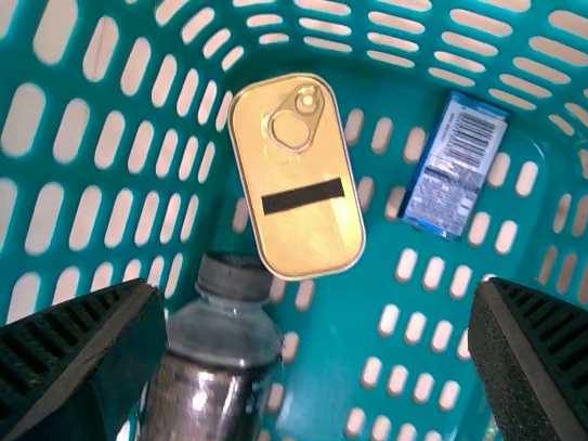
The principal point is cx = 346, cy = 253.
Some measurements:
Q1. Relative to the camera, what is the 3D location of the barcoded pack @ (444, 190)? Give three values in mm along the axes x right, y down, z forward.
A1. (55, -35, 237)

